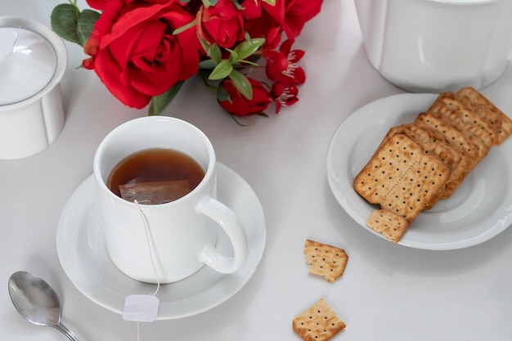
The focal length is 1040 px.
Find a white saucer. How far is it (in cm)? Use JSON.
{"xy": [171, 296], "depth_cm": 71.1}
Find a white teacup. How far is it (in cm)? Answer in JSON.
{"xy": [172, 219], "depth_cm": 67.5}
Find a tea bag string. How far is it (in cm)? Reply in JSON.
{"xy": [149, 244], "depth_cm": 68.8}
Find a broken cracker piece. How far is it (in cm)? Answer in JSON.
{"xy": [325, 260], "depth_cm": 75.5}
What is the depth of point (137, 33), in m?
0.746
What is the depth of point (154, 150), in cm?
73.1
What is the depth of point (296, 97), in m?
0.854
